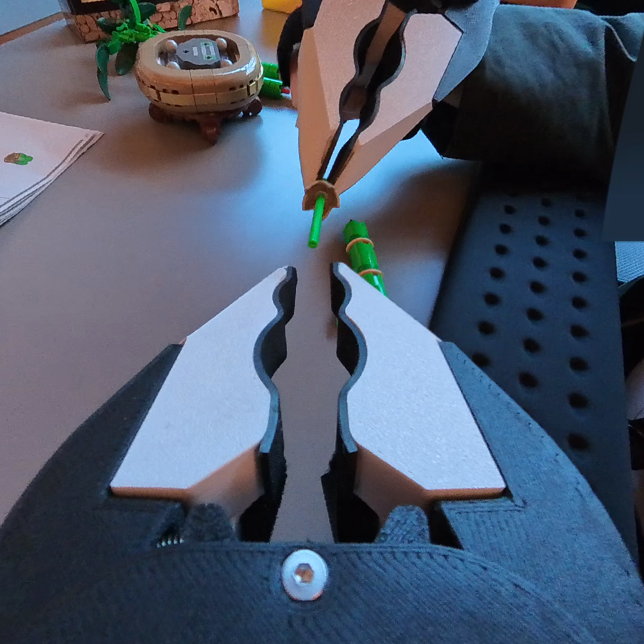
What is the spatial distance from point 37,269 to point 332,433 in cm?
20.3

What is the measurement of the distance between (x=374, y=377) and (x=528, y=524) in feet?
0.121

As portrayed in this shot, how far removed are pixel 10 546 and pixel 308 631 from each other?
4.5 centimetres

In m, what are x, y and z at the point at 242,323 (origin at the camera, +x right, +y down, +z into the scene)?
(-0.021, 0.000, 0.103)

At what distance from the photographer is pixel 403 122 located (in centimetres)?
16.0

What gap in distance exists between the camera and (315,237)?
13.9 centimetres

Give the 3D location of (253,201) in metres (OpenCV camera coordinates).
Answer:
(-0.051, -0.091, 0.284)

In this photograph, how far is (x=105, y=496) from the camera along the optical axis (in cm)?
6.5

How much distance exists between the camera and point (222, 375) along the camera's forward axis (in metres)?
0.087

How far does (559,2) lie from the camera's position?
0.586 meters

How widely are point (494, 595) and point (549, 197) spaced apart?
293 millimetres

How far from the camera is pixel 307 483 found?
0.589 feet

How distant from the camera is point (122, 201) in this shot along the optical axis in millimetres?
273

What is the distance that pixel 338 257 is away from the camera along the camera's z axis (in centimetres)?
25.8

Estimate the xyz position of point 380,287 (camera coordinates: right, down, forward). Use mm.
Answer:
(33, -21, 224)

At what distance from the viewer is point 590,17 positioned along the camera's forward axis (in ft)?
0.858
